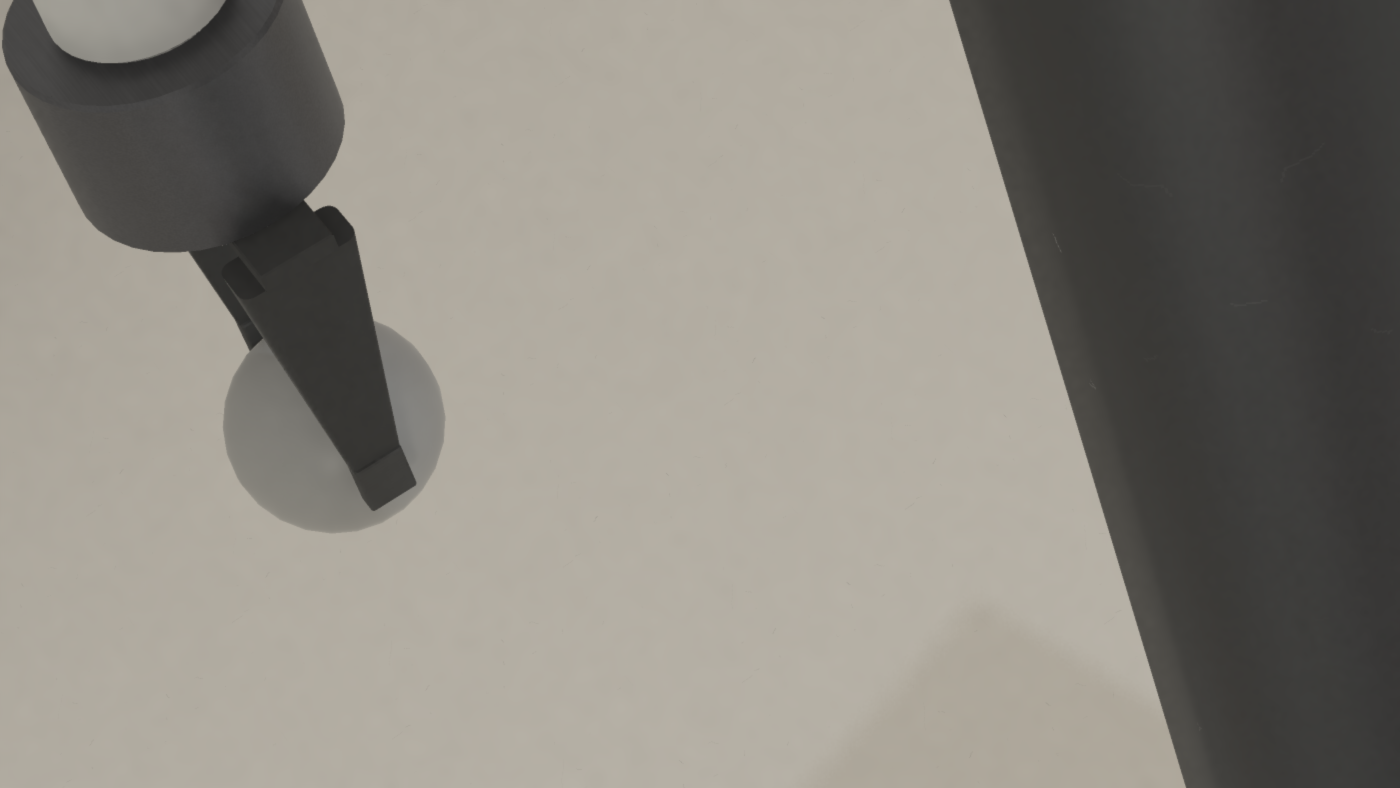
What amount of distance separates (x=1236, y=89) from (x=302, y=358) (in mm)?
422

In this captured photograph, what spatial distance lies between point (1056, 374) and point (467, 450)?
429 mm

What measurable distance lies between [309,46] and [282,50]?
1.7 cm

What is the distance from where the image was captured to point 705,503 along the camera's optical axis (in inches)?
79.81

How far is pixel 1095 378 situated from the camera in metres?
0.47

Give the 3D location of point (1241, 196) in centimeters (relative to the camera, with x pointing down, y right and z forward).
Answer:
(-2.9, 7.9, 42.0)

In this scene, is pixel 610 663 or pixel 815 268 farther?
pixel 815 268

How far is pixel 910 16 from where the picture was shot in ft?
7.53

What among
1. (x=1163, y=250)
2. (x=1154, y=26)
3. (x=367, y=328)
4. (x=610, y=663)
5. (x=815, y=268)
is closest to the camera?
(x=1154, y=26)

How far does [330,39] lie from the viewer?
2.43m

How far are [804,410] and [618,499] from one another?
147 mm

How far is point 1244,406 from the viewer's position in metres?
0.46

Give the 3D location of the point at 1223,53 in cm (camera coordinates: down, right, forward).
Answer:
(-4.7, 7.2, 40.1)

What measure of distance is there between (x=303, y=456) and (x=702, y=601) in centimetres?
114.1

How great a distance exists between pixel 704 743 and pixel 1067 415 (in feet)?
1.14

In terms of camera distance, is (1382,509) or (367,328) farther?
(367,328)

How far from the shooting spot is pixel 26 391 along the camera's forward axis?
2.24 metres

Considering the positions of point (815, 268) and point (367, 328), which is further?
point (815, 268)

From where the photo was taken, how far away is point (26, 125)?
2442mm

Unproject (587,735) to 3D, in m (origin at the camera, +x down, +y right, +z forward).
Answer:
(0.227, -0.075, 1.924)

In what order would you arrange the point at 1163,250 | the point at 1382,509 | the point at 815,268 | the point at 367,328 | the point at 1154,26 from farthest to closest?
the point at 815,268
the point at 367,328
the point at 1382,509
the point at 1163,250
the point at 1154,26

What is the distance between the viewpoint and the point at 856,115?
2.24 m

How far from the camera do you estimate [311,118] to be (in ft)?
2.48
